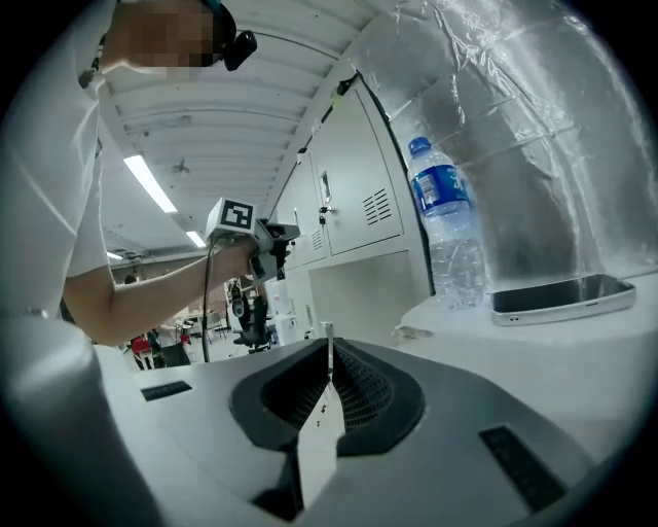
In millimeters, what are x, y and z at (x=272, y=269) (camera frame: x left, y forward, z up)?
(107, 286, -12)

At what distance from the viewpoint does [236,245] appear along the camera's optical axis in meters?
0.250

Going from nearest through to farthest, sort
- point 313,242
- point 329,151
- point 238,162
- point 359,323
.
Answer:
point 359,323 < point 329,151 < point 313,242 < point 238,162

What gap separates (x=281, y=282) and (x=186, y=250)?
4.033 m

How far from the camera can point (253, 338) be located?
7.777ft

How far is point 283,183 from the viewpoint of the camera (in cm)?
209.8

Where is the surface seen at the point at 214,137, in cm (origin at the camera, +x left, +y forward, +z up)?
(119.3, 112.8, 130.7)

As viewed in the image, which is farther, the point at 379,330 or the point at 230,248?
the point at 379,330

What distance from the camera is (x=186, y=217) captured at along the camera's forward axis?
7.974 ft

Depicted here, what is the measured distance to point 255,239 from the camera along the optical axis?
250 millimetres

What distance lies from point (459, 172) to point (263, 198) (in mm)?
3094

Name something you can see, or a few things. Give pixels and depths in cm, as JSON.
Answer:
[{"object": "ajar door", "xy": [365, 292], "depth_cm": 32.6}]

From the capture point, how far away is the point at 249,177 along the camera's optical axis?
199.7 cm

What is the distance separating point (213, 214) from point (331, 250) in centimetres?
33.6

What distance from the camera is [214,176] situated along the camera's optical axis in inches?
67.31

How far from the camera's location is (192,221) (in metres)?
2.666

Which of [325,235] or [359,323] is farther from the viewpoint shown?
[325,235]

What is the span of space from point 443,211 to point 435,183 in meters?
0.033
